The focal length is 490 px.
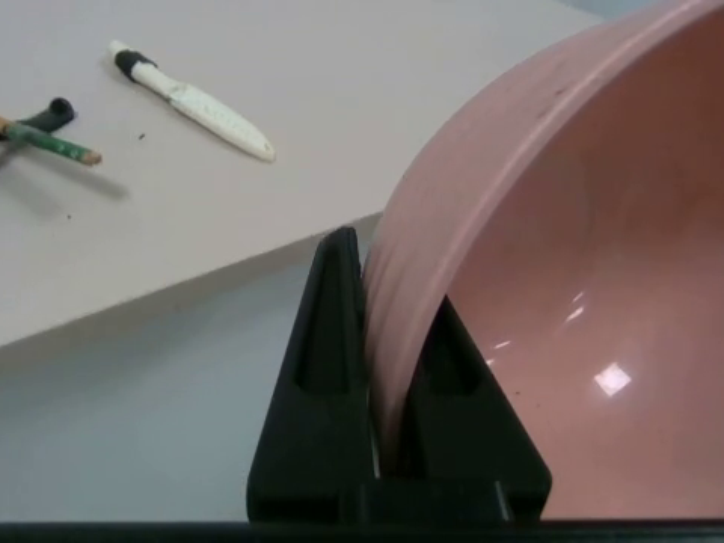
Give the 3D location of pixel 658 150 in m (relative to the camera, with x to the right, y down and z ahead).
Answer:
(0.082, -0.034, 0.140)

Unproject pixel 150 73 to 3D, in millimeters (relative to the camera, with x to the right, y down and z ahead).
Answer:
(-161, -151, 363)

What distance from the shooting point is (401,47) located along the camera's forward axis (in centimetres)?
52.5

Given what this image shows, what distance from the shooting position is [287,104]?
1.266 ft

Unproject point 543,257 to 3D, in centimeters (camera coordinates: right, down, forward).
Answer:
(5.6, -0.4, 15.5)

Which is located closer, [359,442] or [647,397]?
[359,442]

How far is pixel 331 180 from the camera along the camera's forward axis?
0.312 m

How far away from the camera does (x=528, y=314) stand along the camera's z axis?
6.34 inches

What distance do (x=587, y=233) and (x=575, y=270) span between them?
0.013m

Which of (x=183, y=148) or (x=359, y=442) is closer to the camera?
(x=359, y=442)

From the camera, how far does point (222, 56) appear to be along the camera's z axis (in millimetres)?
449

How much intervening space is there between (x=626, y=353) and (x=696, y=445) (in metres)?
0.035

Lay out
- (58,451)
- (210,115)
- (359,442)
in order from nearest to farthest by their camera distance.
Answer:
(359,442), (58,451), (210,115)

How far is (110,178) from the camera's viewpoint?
11.18 inches

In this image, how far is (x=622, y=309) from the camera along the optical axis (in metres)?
0.165

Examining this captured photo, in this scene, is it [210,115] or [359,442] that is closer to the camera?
[359,442]

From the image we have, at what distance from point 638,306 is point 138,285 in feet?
0.671

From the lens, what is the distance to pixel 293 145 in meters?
0.339

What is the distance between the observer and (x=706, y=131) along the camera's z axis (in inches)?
5.34

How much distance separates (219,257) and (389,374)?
0.185 metres

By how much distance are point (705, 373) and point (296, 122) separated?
296 millimetres

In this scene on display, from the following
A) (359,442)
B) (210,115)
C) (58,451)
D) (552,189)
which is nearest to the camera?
(359,442)

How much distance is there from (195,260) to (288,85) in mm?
234
